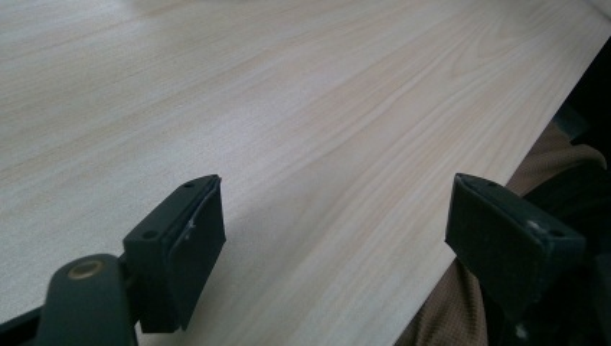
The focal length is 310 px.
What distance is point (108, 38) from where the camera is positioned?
0.143 m

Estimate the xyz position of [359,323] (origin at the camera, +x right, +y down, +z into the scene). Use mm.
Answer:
(22, 63, 130)

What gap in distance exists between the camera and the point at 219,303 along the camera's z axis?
0.116m

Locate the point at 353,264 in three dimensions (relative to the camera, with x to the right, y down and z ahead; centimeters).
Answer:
(2.1, 4.0, 13.9)

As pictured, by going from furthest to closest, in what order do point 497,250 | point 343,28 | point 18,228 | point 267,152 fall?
point 343,28, point 267,152, point 18,228, point 497,250

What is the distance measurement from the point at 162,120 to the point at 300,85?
0.236 feet

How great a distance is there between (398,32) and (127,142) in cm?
18.1

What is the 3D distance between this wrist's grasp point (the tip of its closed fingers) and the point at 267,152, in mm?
47

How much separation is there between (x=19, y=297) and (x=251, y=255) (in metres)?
0.075

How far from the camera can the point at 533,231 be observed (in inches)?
2.59

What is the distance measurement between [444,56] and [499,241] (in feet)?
0.595

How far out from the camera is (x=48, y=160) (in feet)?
0.382

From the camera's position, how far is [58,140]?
12.0 centimetres

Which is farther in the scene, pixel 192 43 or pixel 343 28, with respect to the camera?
pixel 343 28

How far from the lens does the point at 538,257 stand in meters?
0.064

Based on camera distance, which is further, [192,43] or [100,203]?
[192,43]

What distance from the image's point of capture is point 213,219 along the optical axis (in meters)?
0.089

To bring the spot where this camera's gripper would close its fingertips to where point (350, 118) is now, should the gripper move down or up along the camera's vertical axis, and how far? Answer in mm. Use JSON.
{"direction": "up", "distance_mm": 37}

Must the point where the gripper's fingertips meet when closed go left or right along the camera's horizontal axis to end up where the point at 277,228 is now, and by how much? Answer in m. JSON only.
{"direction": "left", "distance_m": 0.022}

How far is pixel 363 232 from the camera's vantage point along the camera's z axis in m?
0.146

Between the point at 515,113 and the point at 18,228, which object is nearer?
the point at 18,228

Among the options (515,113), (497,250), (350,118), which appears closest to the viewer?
(497,250)

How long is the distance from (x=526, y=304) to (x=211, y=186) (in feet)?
0.267

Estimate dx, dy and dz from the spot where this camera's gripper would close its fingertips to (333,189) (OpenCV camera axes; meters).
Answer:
(0.004, 0.000, 0.037)

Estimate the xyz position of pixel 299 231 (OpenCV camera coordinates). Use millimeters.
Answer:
(-3, 25, 137)

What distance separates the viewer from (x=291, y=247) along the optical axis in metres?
0.133

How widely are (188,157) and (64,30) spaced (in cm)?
8.0
